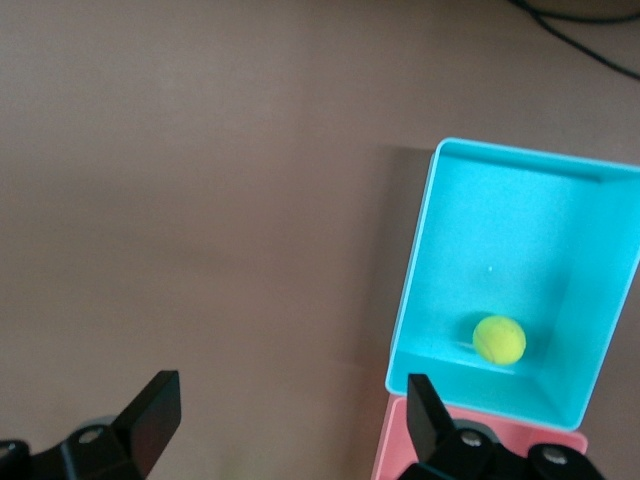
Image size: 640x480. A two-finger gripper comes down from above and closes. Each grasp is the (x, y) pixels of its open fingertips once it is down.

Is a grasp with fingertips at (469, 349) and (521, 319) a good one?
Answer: Yes

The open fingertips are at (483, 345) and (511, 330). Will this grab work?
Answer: No

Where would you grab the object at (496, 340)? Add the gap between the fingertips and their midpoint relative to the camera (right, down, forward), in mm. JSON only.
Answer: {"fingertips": [[469, 353], [525, 321]], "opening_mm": 87, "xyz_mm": [240, 132, 530]}

